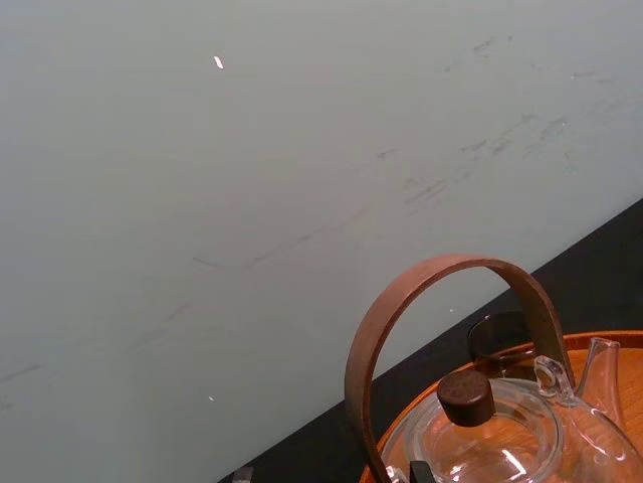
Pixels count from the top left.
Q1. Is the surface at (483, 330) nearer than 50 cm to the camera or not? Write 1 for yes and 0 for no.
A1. 1

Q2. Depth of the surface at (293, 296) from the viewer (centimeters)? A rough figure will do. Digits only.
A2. 38

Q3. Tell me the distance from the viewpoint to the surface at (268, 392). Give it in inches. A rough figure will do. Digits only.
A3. 16

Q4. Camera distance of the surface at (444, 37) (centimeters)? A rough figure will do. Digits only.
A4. 38

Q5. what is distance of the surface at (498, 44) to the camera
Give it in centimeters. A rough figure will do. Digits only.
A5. 40

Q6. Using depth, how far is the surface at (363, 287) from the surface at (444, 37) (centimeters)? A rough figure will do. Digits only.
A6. 26

